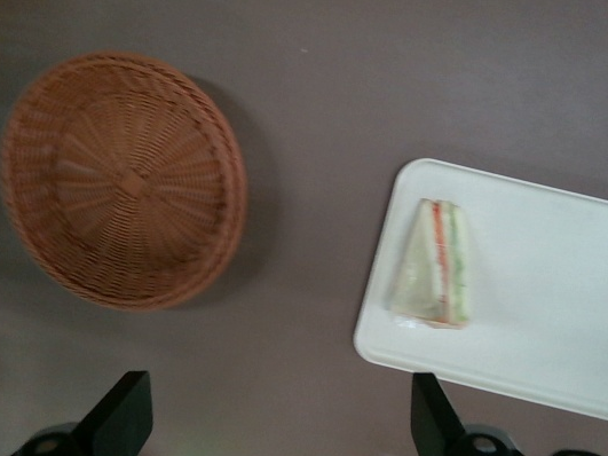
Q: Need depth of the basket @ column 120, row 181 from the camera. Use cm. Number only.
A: 55.4
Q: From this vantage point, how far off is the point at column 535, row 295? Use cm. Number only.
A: 52.2
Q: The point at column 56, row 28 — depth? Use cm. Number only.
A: 53.1
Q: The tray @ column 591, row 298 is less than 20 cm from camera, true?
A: No.
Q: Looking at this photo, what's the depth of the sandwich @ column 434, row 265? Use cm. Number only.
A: 52.7
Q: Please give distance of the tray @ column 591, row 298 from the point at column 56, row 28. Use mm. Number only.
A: 708
